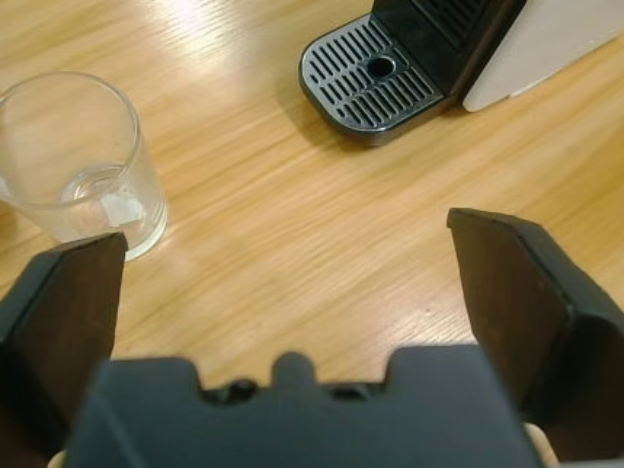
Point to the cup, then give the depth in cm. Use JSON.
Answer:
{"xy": [74, 166], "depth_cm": 26.1}

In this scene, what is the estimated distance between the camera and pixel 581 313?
0.244ft

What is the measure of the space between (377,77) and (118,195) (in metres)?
0.19

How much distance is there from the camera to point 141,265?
0.25m

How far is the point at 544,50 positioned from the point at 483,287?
255mm

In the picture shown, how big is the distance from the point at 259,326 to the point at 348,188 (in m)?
0.11

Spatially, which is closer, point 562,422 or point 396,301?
point 562,422

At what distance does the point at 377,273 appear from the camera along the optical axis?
271 millimetres

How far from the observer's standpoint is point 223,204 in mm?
276

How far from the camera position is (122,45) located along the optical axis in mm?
315

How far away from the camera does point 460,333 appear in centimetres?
26.4

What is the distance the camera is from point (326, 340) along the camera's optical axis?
251mm

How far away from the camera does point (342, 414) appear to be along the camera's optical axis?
0.164 ft

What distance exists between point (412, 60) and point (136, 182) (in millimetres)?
204

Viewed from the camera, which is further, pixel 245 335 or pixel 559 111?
pixel 559 111

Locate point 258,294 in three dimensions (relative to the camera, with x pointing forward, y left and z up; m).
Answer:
(0.256, 0.033, -0.036)

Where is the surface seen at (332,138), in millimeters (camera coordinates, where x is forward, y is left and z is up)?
(306, -14, 65)

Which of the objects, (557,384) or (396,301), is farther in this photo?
(396,301)
